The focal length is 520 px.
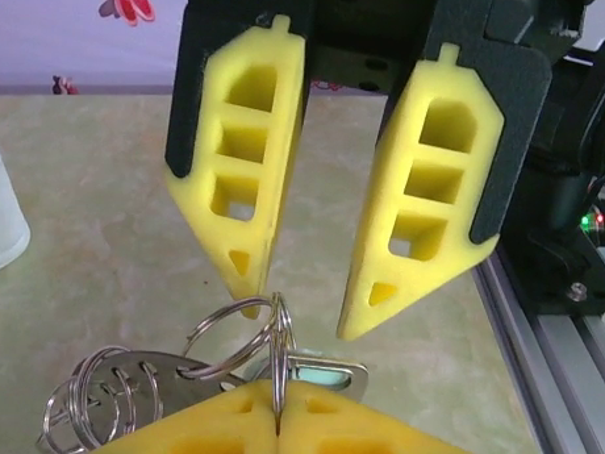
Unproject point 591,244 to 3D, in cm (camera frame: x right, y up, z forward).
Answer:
(21.8, -1.3, 40.2)

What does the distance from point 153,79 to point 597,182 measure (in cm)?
55.4

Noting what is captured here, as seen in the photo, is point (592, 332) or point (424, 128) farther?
point (592, 332)

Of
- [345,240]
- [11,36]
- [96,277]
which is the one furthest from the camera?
[11,36]

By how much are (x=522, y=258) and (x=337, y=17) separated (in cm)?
31.5

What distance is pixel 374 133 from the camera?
1.880ft

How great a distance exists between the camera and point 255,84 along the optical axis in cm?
11.1

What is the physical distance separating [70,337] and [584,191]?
1.226 ft

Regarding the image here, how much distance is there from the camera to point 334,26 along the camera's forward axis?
0.443 ft

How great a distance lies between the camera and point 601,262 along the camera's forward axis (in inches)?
15.26

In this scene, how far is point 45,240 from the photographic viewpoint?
41.5cm

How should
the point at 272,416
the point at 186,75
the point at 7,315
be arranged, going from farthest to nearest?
1. the point at 7,315
2. the point at 186,75
3. the point at 272,416

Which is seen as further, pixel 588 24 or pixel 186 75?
pixel 588 24

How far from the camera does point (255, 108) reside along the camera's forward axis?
11.8 cm

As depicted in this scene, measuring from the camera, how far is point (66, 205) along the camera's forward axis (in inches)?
17.92

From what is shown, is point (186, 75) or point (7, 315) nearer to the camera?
point (186, 75)

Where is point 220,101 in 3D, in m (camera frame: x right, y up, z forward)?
(-0.017, 0.026, 0.108)

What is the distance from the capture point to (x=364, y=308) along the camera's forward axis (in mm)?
114

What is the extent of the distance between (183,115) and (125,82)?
65.7 centimetres

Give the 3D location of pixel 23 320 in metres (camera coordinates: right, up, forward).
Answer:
(-0.193, -0.065, 0.346)

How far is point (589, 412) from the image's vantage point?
30.5 cm

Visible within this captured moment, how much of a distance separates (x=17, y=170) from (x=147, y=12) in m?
0.277

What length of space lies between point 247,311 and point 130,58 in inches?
25.65
